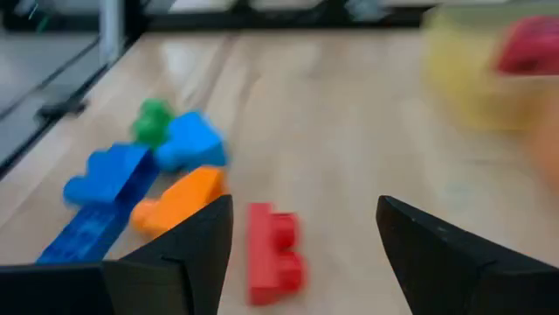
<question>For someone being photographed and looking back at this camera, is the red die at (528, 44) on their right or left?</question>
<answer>left</answer>
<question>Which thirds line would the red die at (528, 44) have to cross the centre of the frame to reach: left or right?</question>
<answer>left</answer>
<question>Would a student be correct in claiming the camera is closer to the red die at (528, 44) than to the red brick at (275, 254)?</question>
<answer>no</answer>
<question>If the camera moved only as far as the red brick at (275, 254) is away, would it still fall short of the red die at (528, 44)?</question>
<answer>yes</answer>
